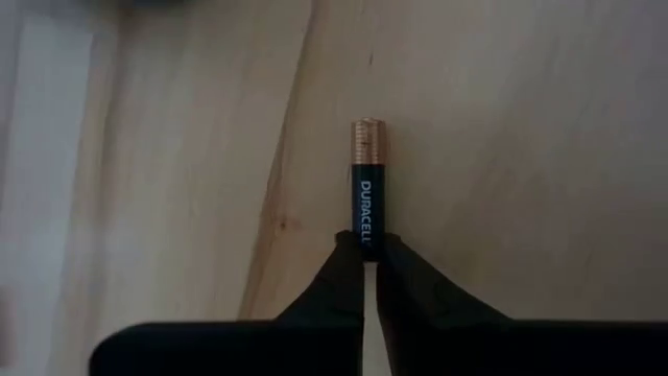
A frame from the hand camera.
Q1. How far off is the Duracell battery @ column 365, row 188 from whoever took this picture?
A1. Its depth is about 10.2 cm.

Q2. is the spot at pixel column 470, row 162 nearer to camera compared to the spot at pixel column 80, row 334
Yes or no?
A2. yes

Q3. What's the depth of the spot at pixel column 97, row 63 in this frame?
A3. The camera is 13.7 cm from the spot at pixel column 97, row 63.

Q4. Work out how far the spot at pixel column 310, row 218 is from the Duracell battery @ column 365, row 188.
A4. The distance is about 2.4 cm.

